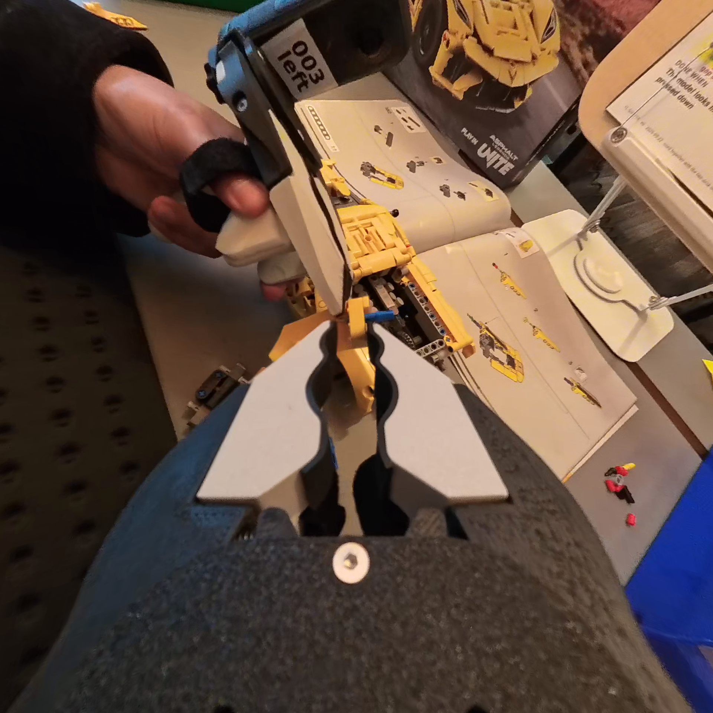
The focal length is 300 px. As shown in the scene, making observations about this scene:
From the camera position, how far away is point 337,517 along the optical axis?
212mm

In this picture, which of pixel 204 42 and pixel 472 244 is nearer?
pixel 472 244

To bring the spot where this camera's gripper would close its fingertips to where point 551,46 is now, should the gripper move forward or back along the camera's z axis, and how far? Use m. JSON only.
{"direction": "forward", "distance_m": 0.177}

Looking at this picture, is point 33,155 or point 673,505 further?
point 673,505

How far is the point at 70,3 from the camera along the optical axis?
0.166 metres

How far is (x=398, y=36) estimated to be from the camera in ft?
0.544

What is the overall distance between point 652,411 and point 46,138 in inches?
23.01

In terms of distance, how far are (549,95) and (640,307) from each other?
0.964 ft

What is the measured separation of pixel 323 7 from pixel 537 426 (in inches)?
13.54

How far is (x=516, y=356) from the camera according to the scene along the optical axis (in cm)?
31.9

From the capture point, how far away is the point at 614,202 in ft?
6.717

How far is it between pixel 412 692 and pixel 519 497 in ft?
0.130

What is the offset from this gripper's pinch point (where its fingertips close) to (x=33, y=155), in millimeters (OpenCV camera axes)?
(-195, -106, 29)

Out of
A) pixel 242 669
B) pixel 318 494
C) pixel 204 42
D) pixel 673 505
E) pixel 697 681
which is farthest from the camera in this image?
pixel 204 42

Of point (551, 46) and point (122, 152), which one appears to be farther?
point (551, 46)

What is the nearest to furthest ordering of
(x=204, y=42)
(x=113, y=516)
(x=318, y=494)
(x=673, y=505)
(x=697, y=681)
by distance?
1. (x=318, y=494)
2. (x=113, y=516)
3. (x=697, y=681)
4. (x=673, y=505)
5. (x=204, y=42)

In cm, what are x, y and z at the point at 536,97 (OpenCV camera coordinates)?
(21.6, -31.0, 35.8)

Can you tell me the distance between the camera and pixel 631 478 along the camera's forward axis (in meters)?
0.300

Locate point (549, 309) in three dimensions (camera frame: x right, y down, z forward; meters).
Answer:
(0.229, -0.056, 0.355)

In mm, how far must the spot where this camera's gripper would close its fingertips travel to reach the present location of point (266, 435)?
86

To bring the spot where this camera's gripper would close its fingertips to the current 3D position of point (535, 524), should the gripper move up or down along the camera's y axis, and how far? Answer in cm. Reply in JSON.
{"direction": "down", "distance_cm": 4.8}

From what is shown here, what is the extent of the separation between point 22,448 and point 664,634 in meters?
0.406

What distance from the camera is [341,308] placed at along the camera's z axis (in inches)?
5.67

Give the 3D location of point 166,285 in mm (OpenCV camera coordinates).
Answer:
(-154, -57, 243)

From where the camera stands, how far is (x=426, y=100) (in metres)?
0.446

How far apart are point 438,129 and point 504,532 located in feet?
1.833

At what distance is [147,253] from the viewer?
24.9 centimetres
